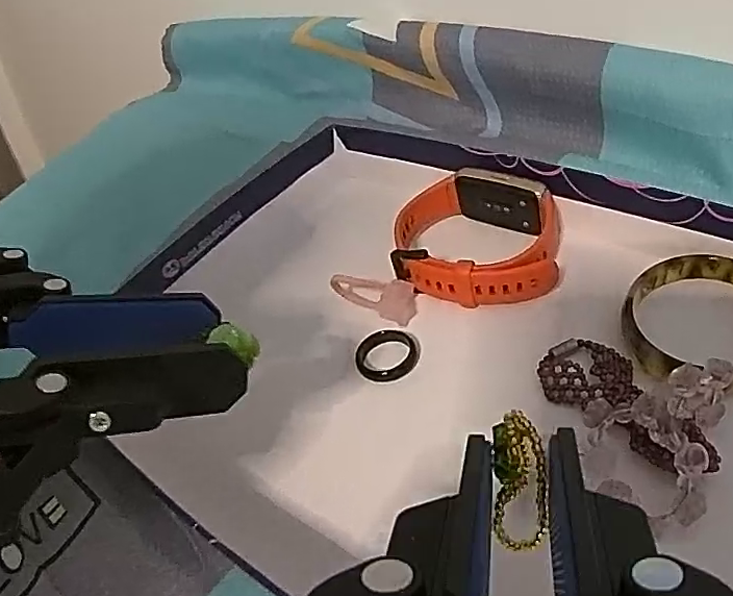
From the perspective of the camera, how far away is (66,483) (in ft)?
0.746

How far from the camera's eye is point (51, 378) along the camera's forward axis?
12.7 cm

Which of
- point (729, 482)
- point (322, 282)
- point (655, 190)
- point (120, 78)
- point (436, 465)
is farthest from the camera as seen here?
point (120, 78)

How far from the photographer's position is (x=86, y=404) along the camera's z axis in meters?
0.130

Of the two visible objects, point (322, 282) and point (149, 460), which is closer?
point (149, 460)

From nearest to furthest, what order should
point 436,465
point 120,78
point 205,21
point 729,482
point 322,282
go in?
point 729,482, point 436,465, point 322,282, point 205,21, point 120,78

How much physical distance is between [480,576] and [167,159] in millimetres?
393

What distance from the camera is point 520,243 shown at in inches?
10.08

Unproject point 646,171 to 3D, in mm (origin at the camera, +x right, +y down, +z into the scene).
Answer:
(140, -66, 298)

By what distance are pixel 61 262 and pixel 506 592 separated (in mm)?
313

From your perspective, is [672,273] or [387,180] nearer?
[672,273]

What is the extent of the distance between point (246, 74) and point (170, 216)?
0.190 metres

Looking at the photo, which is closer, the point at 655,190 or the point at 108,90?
the point at 655,190

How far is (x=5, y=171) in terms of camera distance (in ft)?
4.254

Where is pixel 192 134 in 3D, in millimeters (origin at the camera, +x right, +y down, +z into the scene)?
(-130, -115, 442)

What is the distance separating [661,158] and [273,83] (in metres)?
0.304

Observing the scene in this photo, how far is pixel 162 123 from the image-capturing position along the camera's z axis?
476 mm

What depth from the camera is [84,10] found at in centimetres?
72.8

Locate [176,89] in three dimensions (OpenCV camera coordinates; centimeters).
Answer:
(-17.7, -18.3, 53.6)

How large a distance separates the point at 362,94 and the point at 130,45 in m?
0.416

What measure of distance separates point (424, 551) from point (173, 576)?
0.436 ft

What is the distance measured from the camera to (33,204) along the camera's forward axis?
432 millimetres

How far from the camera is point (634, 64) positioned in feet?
0.916
